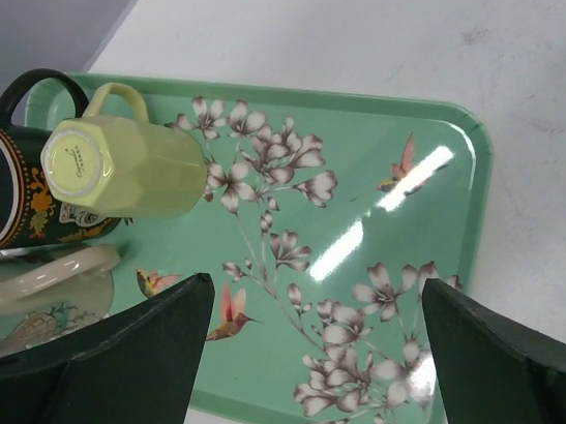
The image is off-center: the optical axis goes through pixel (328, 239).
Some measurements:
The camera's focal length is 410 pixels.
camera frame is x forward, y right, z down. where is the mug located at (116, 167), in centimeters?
(28.3, -14.9, -5.1)
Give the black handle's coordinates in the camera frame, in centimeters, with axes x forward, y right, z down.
(32.5, -24.8, -12.5)
